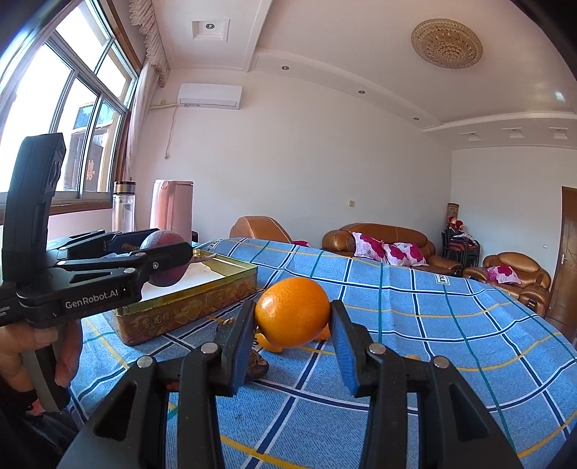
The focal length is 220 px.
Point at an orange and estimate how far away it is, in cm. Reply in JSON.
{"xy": [293, 311], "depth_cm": 10.0}
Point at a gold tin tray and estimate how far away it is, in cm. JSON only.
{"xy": [137, 323], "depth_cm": 20.2}
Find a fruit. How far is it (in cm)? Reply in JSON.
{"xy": [169, 277], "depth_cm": 15.9}
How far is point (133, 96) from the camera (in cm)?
152.4
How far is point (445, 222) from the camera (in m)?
3.71
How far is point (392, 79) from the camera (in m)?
2.12
